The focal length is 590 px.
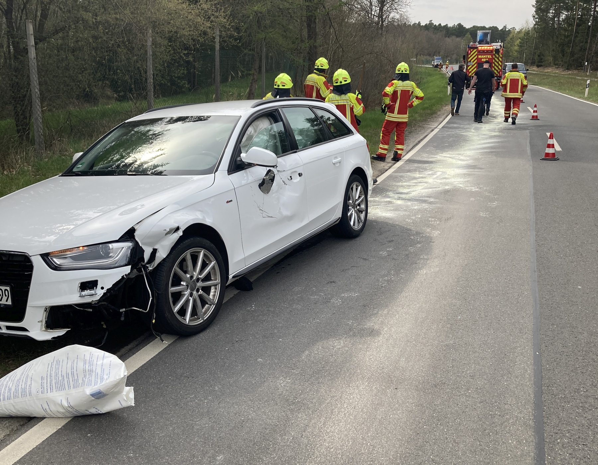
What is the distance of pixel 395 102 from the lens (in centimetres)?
1256

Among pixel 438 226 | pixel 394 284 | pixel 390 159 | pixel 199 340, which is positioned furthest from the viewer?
pixel 390 159

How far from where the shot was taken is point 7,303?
12.0ft

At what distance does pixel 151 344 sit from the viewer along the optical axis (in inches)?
169

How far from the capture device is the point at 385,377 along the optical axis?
12.3ft

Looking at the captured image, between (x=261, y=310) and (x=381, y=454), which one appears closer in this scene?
(x=381, y=454)

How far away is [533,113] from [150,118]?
63.4 ft

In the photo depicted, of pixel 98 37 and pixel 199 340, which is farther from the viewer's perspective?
pixel 98 37

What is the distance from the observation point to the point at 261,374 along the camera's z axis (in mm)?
3793

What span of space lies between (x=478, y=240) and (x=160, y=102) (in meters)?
11.8

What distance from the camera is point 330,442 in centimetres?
306

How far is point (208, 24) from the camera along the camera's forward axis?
1652cm

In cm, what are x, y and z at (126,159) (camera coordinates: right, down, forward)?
(-148, -62, 505)

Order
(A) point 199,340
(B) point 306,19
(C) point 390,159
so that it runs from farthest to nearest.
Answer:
(B) point 306,19
(C) point 390,159
(A) point 199,340

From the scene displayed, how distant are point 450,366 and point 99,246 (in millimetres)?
2387

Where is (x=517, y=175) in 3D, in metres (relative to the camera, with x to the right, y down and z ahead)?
(3.96, -1.03, 10.71)

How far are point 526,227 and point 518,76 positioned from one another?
14.5 metres

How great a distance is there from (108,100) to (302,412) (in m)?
13.1

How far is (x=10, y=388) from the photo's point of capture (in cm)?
335

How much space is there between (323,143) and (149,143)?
192 centimetres

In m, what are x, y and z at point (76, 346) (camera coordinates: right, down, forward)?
(-1.29, 0.66, 3.42)

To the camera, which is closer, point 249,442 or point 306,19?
point 249,442

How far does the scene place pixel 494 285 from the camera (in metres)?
5.32
